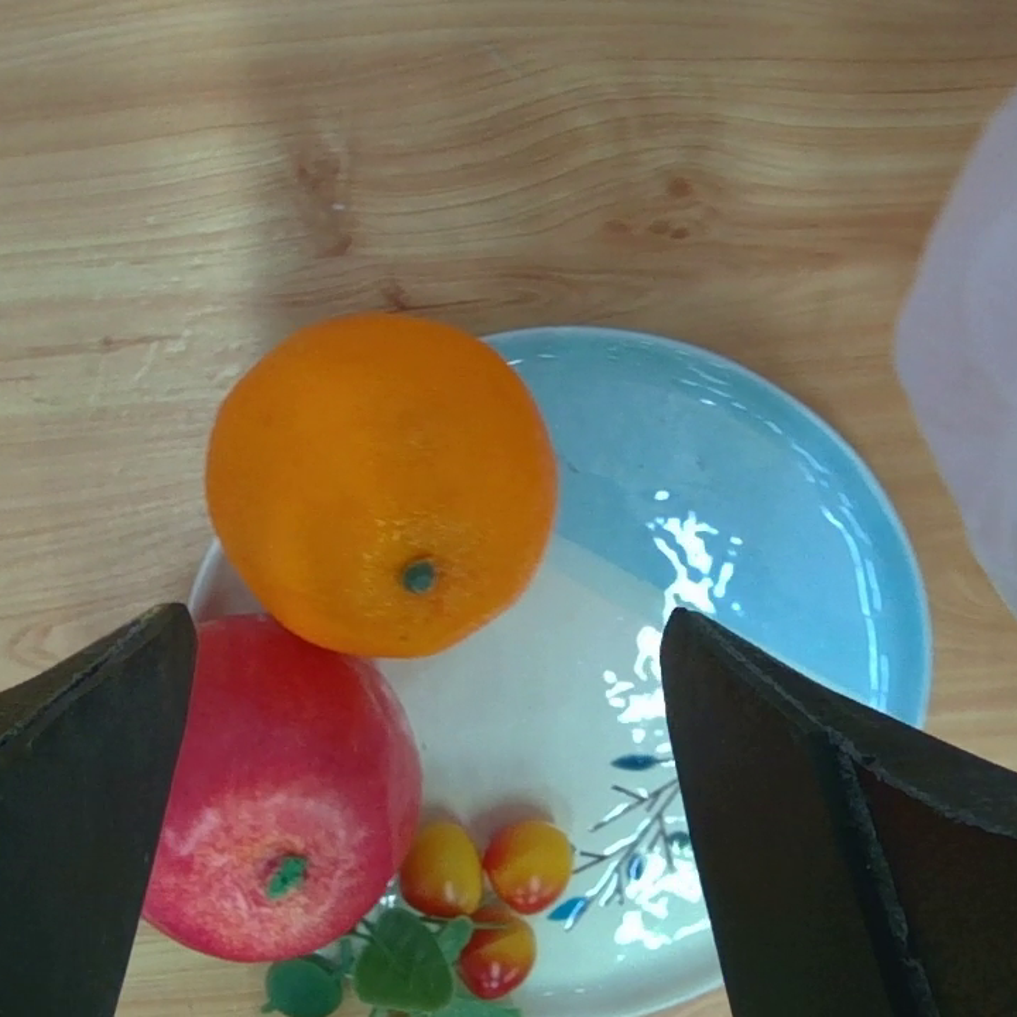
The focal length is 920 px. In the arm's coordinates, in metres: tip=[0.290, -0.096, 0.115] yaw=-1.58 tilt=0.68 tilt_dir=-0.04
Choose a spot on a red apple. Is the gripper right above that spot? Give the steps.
Red apple: pixel (281, 784)
Going straight down, the gripper lands at: (425, 587)
Offset right in the image ≈ -0.030 m
Offset up in the image ≈ -0.043 m
Image right, in the arm's axes = (cos(yaw), sin(yaw)) = (cos(-1.58), sin(-1.58)) = (-0.009, -1.000)
Image up, in the arm's axes = (-sin(yaw), cos(yaw)) = (1.000, -0.009)
Move = offset right * image right + offset up * image up = -0.030 * (-0.009, -1.000) + (-0.043) * (1.000, -0.009) = (-0.043, 0.030) m
Target = tip + move = (0.290, -0.096) + (-0.043, 0.030) = (0.247, -0.066) m
Distance to move = sqrt((-0.043)^2 + 0.030^2) = 0.052 m
Lined up (within 0.02 m)? 0.052 >= 0.02, so no
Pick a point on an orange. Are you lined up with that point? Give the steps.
Orange: pixel (382, 483)
Going straight down, the gripper lands at: (425, 587)
Offset right in the image ≈ -0.008 m
Offset up in the image ≈ 0.021 m
Image right, in the arm's axes = (cos(yaw), sin(yaw)) = (cos(-1.58), sin(-1.58)) = (-0.009, -1.000)
Image up, in the arm's axes = (-sin(yaw), cos(yaw)) = (1.000, -0.009)
Move = offset right * image right + offset up * image up = -0.008 * (-0.009, -1.000) + 0.021 * (1.000, -0.009) = (0.021, 0.008) m
Target = tip + move = (0.290, -0.096) + (0.021, 0.008) = (0.311, -0.088) m
Distance to move = sqrt(0.021^2 + 0.008^2) = 0.022 m
Lined up (within 0.02 m)? 0.022 >= 0.02, so no
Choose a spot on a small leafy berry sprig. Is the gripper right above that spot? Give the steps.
Small leafy berry sprig: pixel (471, 890)
Going straight down, the gripper lands at: (425, 587)
Offset right in the image ≈ 0.014 m
Offset up in the image ≈ -0.101 m
Image right, in the arm's axes = (cos(yaw), sin(yaw)) = (cos(-1.58), sin(-1.58)) = (-0.009, -1.000)
Image up, in the arm's axes = (-sin(yaw), cos(yaw)) = (1.000, -0.009)
Move = offset right * image right + offset up * image up = 0.014 * (-0.009, -1.000) + (-0.101) * (1.000, -0.009) = (-0.101, -0.013) m
Target = tip + move = (0.290, -0.096) + (-0.101, -0.013) = (0.189, -0.109) m
Distance to move = sqrt((-0.101)^2 + (-0.013)^2) = 0.102 m
Lined up (within 0.02 m)? 0.102 >= 0.02, so no
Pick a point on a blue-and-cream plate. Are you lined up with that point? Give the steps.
Blue-and-cream plate: pixel (767, 530)
Going straight down, the gripper lands at: (425, 587)
Offset right in the image ≈ 0.094 m
Offset up in the image ≈ -0.003 m
Image right, in the arm's axes = (cos(yaw), sin(yaw)) = (cos(-1.58), sin(-1.58)) = (-0.009, -1.000)
Image up, in the arm's axes = (-sin(yaw), cos(yaw)) = (1.000, -0.009)
Move = offset right * image right + offset up * image up = 0.094 * (-0.009, -1.000) + (-0.003) * (1.000, -0.009) = (-0.004, -0.094) m
Target = tip + move = (0.290, -0.096) + (-0.004, -0.094) = (0.286, -0.190) m
Distance to move = sqrt((-0.004)^2 + (-0.094)^2) = 0.094 m
Lined up (within 0.02 m)? 0.094 >= 0.02, so no
